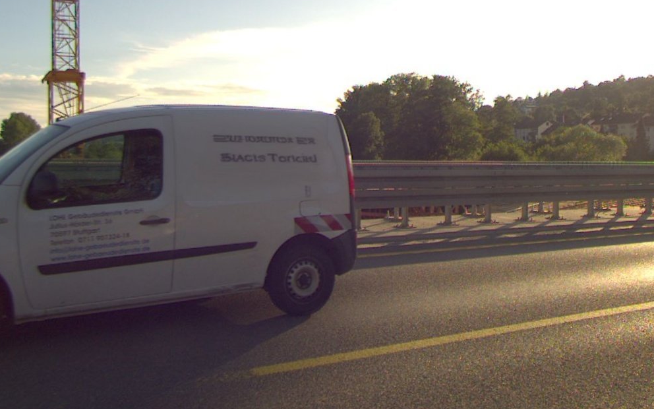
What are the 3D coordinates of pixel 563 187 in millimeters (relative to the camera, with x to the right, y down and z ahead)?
(4947, -345, 13443)

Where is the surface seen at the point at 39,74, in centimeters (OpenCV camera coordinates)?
(-2056, -894, 4651)

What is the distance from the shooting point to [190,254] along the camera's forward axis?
5305 millimetres

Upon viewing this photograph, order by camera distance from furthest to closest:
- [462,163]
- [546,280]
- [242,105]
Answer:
[462,163], [546,280], [242,105]

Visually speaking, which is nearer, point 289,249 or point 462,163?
point 289,249

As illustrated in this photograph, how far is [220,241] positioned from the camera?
17.8 feet

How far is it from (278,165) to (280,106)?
24.8 inches

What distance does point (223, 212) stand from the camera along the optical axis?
5458 millimetres

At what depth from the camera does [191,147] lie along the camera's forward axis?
17.6 ft

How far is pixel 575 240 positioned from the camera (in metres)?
10.1

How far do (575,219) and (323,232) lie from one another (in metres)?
8.59

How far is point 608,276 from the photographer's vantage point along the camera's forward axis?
7.68 m

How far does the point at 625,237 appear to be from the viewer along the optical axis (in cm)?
1052

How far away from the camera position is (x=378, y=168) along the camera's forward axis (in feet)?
20.3

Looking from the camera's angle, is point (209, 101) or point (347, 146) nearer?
point (209, 101)

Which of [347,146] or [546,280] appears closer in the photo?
[347,146]

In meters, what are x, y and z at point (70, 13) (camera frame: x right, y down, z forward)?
(-18.59, -13.30, 46.69)

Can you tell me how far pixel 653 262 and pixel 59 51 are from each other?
45875 millimetres

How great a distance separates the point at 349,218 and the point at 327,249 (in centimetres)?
35

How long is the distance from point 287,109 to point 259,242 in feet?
3.94

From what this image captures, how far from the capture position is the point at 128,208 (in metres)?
5.12

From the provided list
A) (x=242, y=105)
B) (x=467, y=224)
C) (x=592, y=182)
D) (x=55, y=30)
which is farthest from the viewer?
(x=55, y=30)

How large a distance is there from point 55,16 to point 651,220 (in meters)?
43.8
